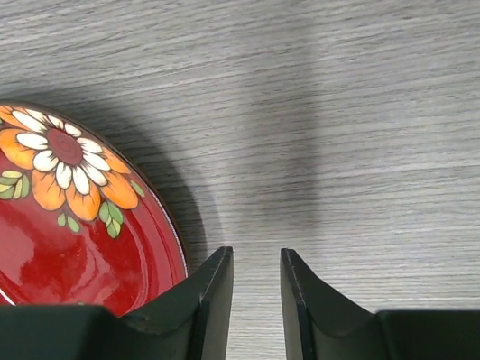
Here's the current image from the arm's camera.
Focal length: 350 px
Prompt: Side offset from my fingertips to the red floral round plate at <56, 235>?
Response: About 10.4 cm to the left.

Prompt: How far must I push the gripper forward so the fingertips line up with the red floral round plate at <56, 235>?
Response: 2.5 cm along the approach axis.

